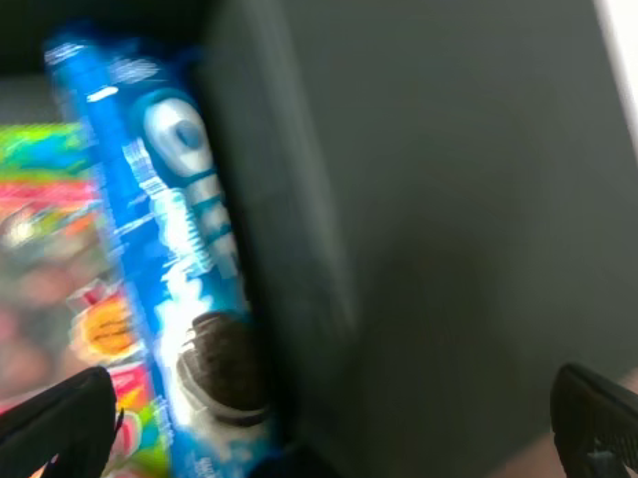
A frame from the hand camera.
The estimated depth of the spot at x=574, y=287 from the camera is 19 centimetres.
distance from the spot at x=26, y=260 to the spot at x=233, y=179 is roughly 8 centimetres
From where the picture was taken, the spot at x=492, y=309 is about 17 centimetres away.
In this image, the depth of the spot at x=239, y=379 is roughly 16 centimetres.
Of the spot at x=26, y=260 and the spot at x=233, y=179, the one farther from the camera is the spot at x=233, y=179.
